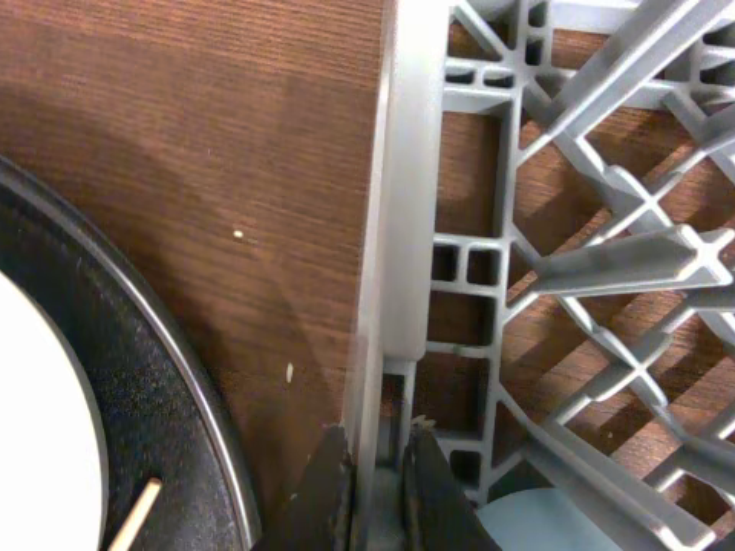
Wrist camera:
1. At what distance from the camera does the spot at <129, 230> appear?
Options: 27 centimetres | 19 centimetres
19 centimetres
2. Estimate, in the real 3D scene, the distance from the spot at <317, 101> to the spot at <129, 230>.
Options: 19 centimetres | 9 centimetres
9 centimetres
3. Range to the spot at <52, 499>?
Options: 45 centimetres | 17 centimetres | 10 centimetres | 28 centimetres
17 centimetres
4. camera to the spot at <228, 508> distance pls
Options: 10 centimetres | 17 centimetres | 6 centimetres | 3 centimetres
17 centimetres
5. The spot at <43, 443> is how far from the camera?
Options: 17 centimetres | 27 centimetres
17 centimetres
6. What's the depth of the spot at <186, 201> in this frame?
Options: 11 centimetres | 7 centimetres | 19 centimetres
19 centimetres
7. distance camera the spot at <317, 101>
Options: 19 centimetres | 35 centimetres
19 centimetres
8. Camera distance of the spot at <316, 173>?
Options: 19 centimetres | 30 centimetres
19 centimetres
